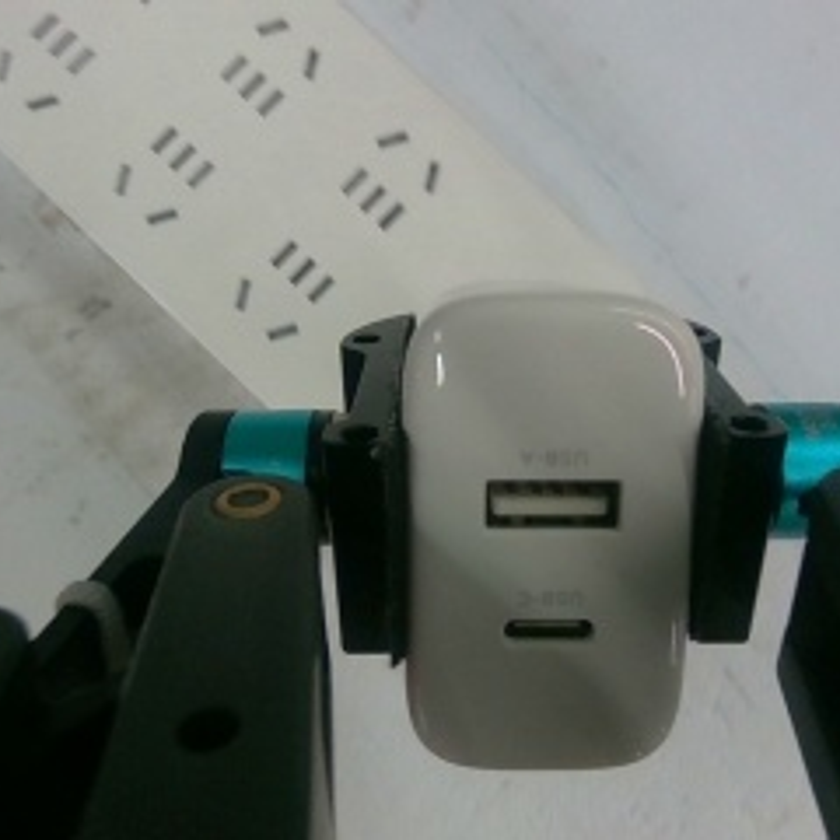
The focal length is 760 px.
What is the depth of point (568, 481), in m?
0.093
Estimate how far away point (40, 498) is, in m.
0.214
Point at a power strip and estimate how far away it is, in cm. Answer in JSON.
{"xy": [232, 134], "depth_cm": 18.8}
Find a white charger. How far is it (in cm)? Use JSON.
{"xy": [551, 393], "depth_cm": 9.2}
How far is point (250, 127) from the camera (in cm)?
18.8
